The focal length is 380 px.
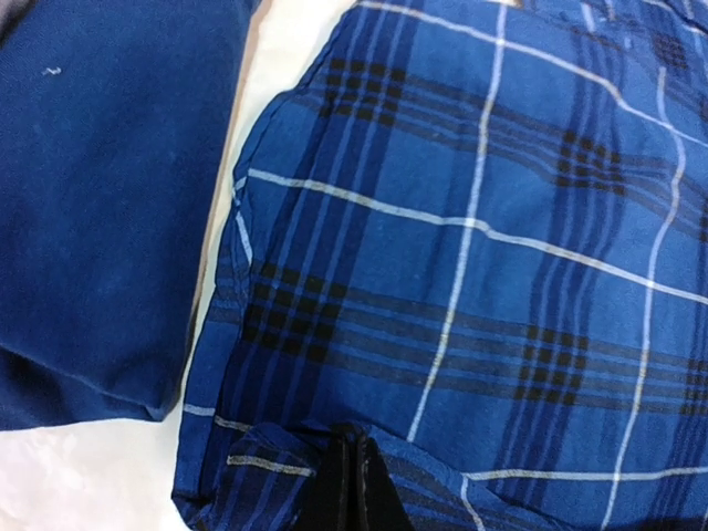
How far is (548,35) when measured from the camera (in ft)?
0.538

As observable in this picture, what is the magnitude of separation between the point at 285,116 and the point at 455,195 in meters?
0.084

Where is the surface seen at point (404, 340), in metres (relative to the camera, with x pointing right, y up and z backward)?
(0.021, -0.032, -0.148)

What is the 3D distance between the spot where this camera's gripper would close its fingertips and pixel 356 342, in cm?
5.6

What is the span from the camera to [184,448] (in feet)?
0.431

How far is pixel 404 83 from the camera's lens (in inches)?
6.47

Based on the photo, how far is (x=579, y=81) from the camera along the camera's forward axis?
6.26 inches

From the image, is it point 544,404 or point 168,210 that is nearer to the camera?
point 168,210

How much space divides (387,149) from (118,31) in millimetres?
119

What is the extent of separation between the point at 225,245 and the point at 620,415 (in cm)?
21.0

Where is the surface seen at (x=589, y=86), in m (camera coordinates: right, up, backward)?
(0.127, 0.092, -0.159)

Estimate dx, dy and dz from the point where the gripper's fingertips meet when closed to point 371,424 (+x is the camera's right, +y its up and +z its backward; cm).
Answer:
(0.8, -1.2, -4.5)

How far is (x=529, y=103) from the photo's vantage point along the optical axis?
0.163 m

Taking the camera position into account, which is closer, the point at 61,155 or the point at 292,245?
the point at 61,155

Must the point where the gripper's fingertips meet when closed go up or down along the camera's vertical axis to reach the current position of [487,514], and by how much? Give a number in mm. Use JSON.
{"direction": "down", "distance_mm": 60}

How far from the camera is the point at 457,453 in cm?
14.0

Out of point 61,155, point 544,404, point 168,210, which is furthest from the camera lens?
point 544,404

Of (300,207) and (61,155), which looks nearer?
(61,155)

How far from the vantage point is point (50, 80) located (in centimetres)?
8.0

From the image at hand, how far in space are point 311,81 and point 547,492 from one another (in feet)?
0.744

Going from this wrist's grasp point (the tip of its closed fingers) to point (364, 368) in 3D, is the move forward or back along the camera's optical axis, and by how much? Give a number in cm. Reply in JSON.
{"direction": "forward", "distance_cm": 5.0}

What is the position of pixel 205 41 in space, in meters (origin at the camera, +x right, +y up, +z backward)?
(-0.057, 0.085, -0.122)

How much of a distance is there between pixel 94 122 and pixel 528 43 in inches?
7.91

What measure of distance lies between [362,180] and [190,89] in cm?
8.0

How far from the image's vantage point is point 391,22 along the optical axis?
0.538ft

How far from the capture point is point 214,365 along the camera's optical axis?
0.139m

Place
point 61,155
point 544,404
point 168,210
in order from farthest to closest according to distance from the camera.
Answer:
point 544,404 → point 168,210 → point 61,155
